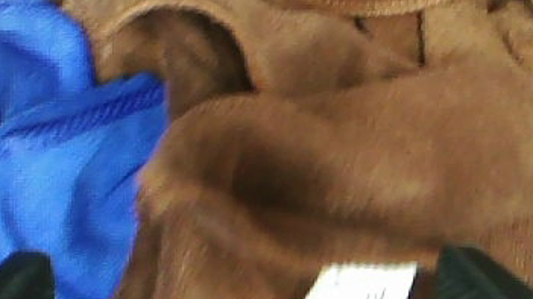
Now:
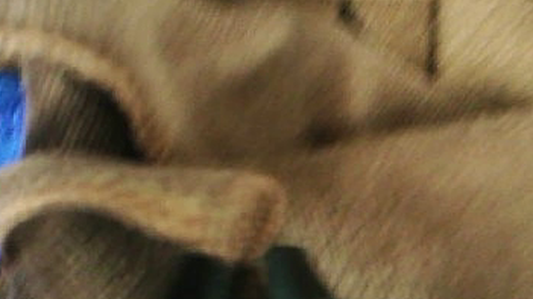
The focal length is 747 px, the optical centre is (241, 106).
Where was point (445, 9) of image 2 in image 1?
[427, 17]
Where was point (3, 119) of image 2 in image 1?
[149, 94]
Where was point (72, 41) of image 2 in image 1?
[211, 1]
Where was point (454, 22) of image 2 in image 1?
[433, 24]
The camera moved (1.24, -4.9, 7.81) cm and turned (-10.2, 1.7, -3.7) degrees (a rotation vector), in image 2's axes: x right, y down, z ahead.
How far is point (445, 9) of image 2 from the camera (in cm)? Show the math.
Same point in image 1: (427, 17)
Lens distortion: small
Corrected for the turn = (427, 17) rotated by (10.2, -1.7, 3.7) degrees = (420, -109)
Parallax in y = -109 - 9 = -118 px
Pixels from centre = -109 - 106 = -215 px
Depth = (focal length × move down - pixels from centre × move ahead) / parallax = (747 × (-4.9) - (-215) × 7.81) / (-118) = (-3660.3 - (-1679.15)) / (-118) = -1981.15 / (-118) = 16.8 cm
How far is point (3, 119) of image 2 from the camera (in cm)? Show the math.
Same point in image 1: (149, 94)
Lens distortion: small
Corrected for the turn = (149, 94) rotated by (10.2, -1.7, 3.7) degrees = (130, -48)
Parallax in y = -48 - 119 = -167 px
Pixels from centre = -48 - 106 = -154 px
Depth = (focal length × move down - pixels from centre × move ahead) / parallax = (747 × (-4.9) - (-154) × 7.81) / (-167) = (-3660.3 - (-1202.74)) / (-167) = -2457.56 / (-167) = 14.7 cm
